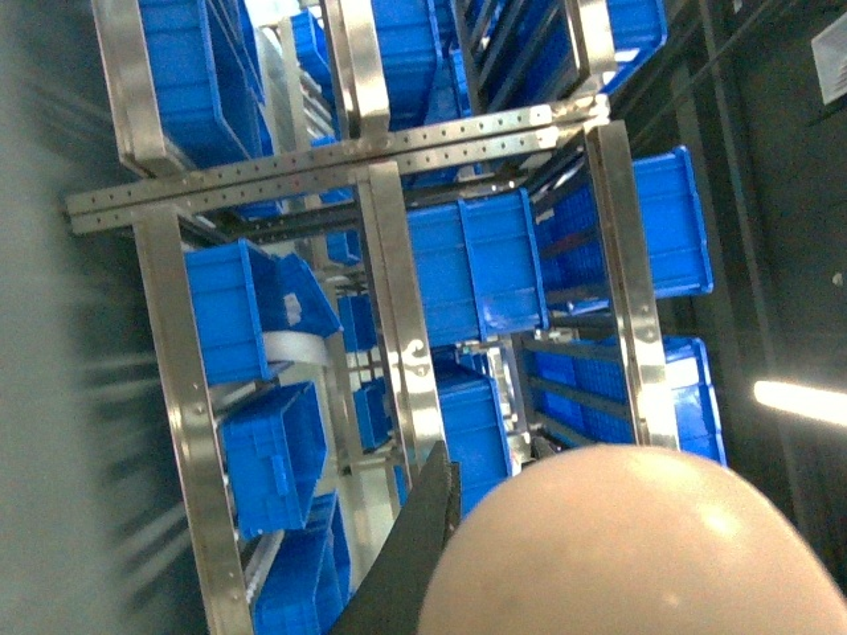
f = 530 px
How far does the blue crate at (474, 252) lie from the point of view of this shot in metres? about 1.33m
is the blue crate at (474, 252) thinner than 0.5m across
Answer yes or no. yes
